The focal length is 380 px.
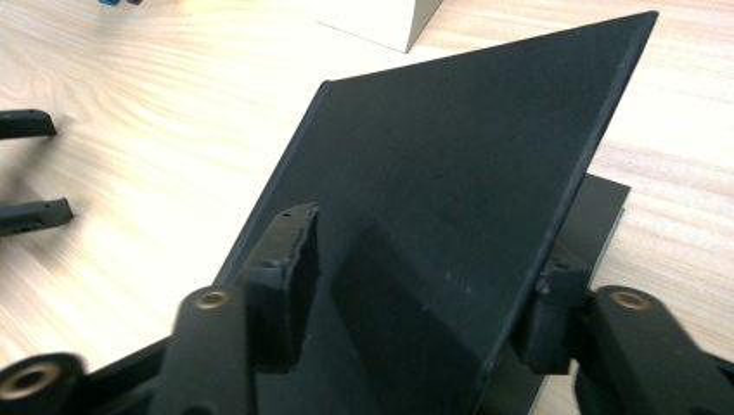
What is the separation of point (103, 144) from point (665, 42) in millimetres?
377

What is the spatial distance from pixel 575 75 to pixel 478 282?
0.151ft

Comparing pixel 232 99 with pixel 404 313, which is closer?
pixel 404 313

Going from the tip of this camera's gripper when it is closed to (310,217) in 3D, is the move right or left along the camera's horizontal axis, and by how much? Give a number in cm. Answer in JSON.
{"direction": "left", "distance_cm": 2.3}

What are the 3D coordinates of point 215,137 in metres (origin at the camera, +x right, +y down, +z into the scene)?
(-0.104, -0.049, 0.260)

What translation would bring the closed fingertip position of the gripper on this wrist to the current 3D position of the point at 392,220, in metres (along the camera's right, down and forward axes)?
(-0.002, -0.005, -0.015)

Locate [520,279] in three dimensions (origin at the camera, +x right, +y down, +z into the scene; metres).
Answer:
(0.028, 0.013, 0.068)

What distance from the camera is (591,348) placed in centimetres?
6.8

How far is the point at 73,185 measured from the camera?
299 millimetres

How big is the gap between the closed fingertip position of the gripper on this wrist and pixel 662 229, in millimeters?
128

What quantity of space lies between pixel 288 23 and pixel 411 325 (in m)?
0.249

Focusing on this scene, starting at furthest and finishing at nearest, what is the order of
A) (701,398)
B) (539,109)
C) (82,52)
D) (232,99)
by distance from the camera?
(82,52) → (232,99) → (539,109) → (701,398)

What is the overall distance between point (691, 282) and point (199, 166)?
0.275 metres

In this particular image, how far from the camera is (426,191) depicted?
9.3 cm

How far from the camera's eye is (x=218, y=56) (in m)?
0.281

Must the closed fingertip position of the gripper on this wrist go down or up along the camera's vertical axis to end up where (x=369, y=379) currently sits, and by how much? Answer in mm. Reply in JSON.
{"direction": "down", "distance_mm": 30}

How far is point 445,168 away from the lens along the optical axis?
0.091 meters

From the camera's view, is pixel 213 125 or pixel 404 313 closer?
pixel 404 313

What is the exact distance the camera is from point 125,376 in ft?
0.210

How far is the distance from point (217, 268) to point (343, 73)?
14.5cm

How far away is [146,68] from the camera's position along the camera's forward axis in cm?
30.8

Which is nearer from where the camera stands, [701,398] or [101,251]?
[701,398]

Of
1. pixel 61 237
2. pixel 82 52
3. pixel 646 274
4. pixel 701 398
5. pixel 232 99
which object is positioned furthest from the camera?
pixel 82 52

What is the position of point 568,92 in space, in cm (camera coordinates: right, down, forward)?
(4.1, -2.3, 7.5)

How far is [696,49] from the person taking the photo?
0.567ft

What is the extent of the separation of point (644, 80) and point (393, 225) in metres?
0.163

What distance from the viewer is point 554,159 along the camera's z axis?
0.234 feet
